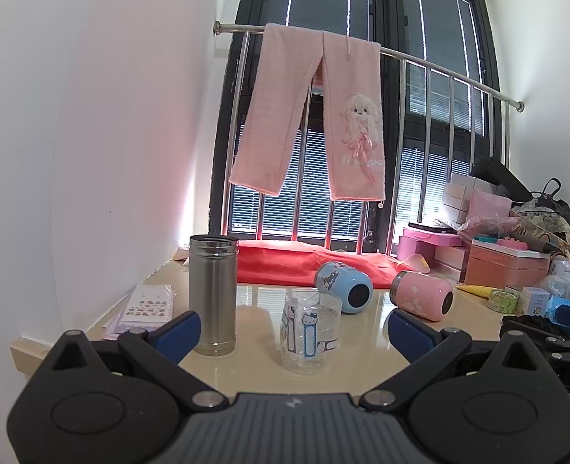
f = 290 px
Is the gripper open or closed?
Open
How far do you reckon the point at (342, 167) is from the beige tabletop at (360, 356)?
Going straight from the point at (342, 167) to the beige tabletop at (360, 356) covers 74.9 centimeters.
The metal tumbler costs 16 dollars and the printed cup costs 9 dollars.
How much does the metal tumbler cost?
16 dollars
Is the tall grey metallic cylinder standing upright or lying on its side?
The grey metallic cylinder is standing upright.
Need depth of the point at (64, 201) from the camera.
The distance from the camera to the point at (64, 201) comes out to 29.2 centimeters.
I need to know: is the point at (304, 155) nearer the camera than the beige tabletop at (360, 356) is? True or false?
false
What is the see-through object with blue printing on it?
A clear cup
